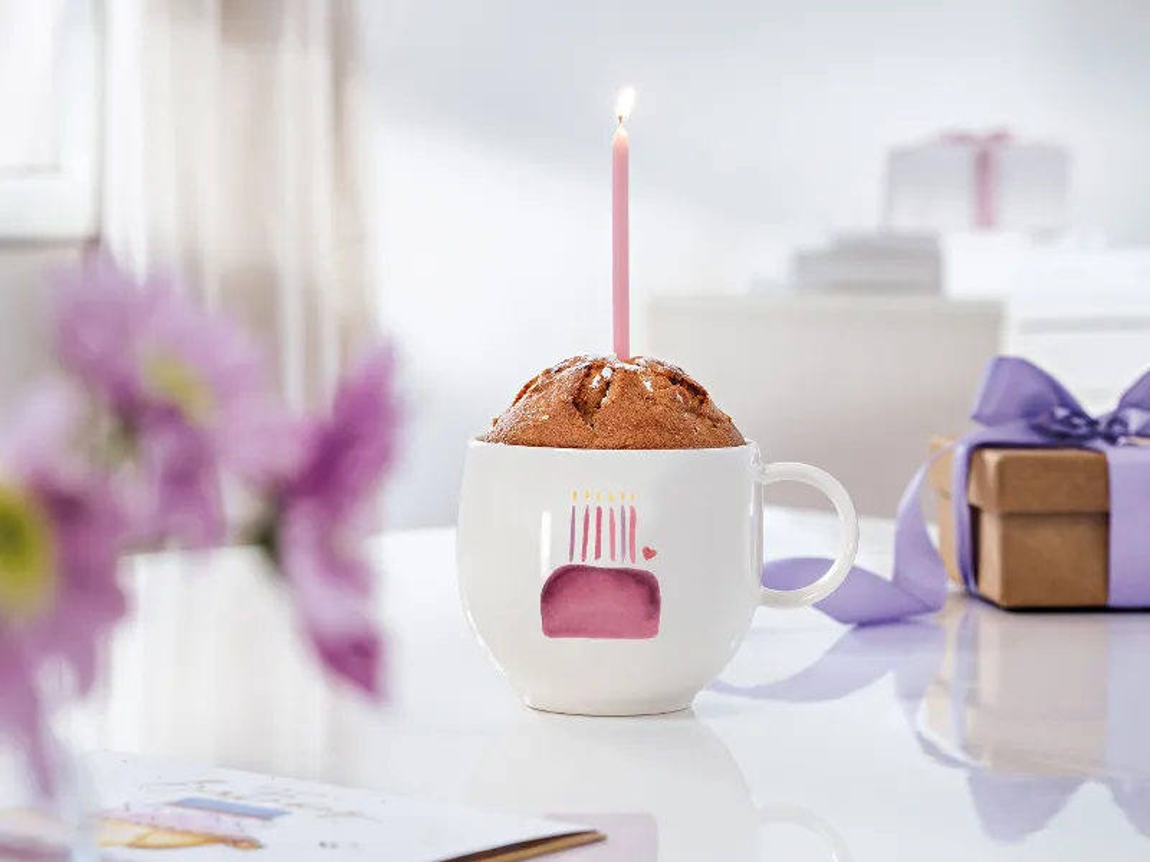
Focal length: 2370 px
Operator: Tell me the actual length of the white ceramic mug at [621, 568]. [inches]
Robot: 5.0
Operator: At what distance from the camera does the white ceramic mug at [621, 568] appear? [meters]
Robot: 0.756
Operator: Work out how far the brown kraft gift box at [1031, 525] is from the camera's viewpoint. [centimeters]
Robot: 97.4
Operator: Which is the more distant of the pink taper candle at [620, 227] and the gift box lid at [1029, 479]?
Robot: gift box lid
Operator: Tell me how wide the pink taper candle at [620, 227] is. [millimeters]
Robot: 6
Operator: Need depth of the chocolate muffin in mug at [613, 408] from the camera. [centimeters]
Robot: 77.1
